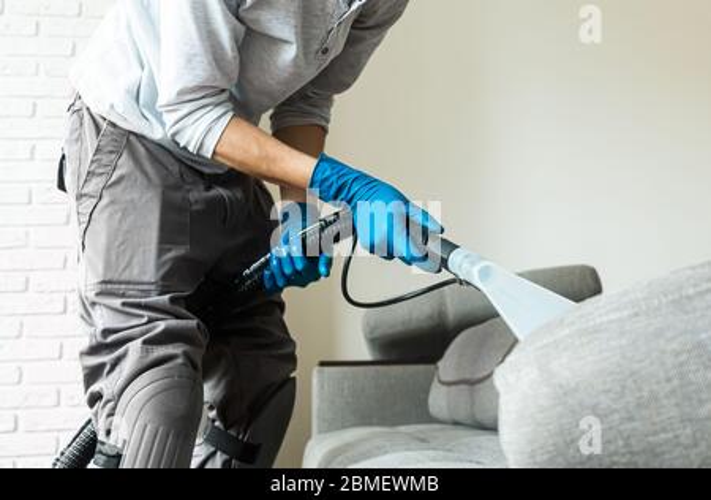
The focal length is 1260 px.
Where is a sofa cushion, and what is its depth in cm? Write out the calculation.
Pixel: (455, 314)
Endpoints: (367, 342), (598, 276)
Apparent span = sqrt((598 - 367)**2 + (342 - 276)**2) = 240 px
True span ~ 58.7 cm
Distance = focal length * true span / apparent span = 1260 * 58.7 / 240 = 308.2 cm
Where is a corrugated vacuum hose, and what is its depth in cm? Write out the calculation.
Pixel: (79, 448)
Endpoints: (63, 467), (95, 429)
Apparent span = sqrt((95 - 63)**2 + (467 - 429)**2) = 50 px
True span ~ 8.5 cm
Distance = focal length * true span / apparent span = 1260 * 8.5 / 50 = 214.2 cm
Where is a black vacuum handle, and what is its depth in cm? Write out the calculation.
Pixel: (329, 239)
Endpoints: (236, 279), (458, 246)
Apparent span = sqrt((458 - 236)**2 + (279 - 246)**2) = 224 px
True span ~ 36.5 cm
Distance = focal length * true span / apparent span = 1260 * 36.5 / 224 = 205.3 cm
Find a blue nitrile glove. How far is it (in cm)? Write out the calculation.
Pixel: (376, 211)
Endpoints: (316, 165), (425, 250)
Apparent span = sqrt((425 - 316)**2 + (250 - 165)**2) = 138 px
True span ~ 21.4 cm
Distance = focal length * true span / apparent span = 1260 * 21.4 / 138 = 195.4 cm
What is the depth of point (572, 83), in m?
3.703
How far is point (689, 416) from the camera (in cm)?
136.1
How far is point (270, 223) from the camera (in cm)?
225.5
